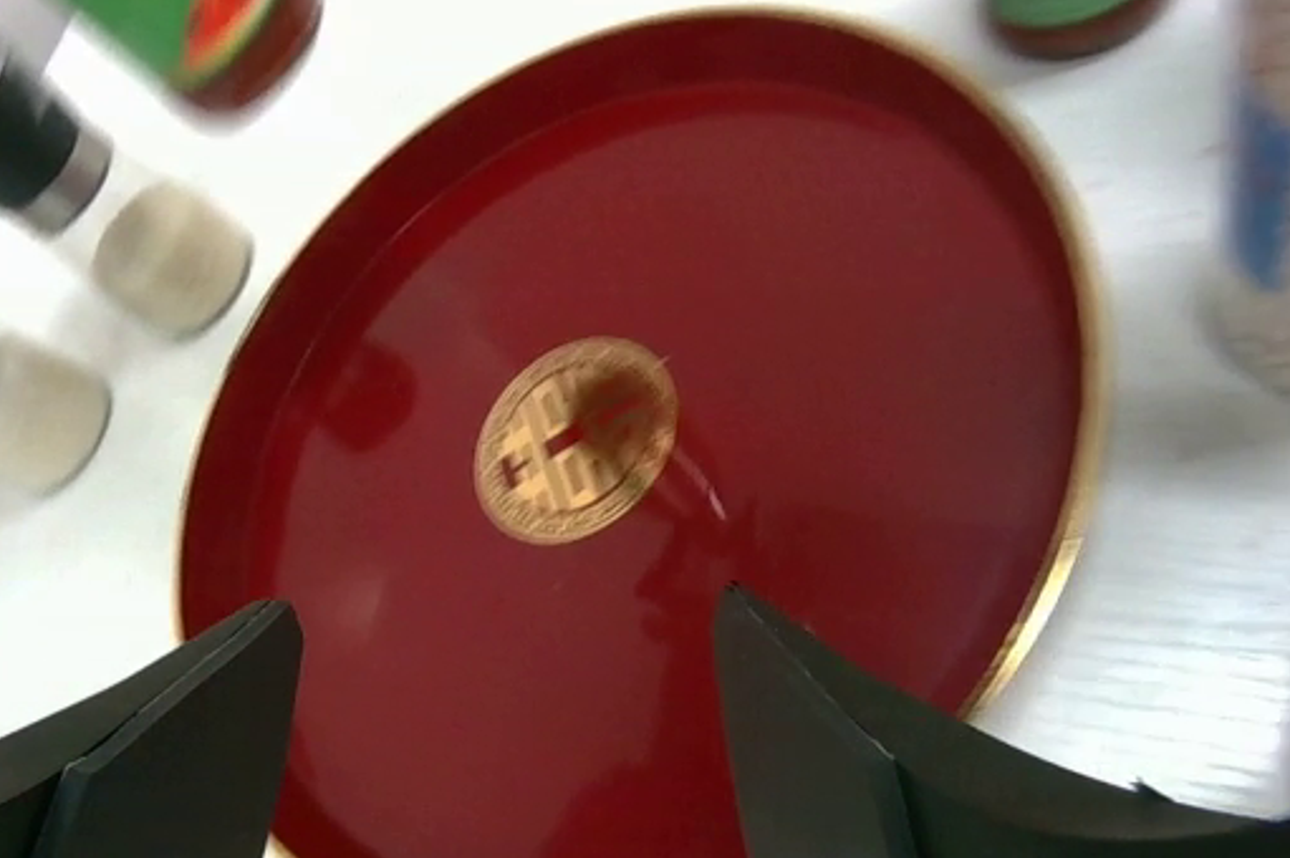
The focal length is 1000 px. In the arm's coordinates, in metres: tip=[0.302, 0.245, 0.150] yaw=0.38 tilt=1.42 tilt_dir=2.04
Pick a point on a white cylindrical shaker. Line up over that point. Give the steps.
White cylindrical shaker: at (1278, 177)
Going straight down, the gripper lands at: (780, 787)
Gap right in the image ≈ 0.125 m
Gap up in the image ≈ 0.072 m
Image right, in the arm's axes = (cos(yaw), sin(yaw)) = (cos(0.38), sin(0.38)) = (0.929, 0.371)
Image up, in the arm's axes = (-sin(yaw), cos(yaw)) = (-0.371, 0.929)
Move = gap right × image right + gap up × image up = 0.125 × (0.929, 0.371) + 0.072 × (-0.371, 0.929) = (0.089, 0.113) m
Goal = tip + move = (0.302, 0.245) + (0.089, 0.113) = (0.391, 0.358) m
Distance to move = √(0.089² + 0.113²) = 0.144 m
Lined up before the move (within 0.02 m)? 0.144 ≥ 0.02, so no
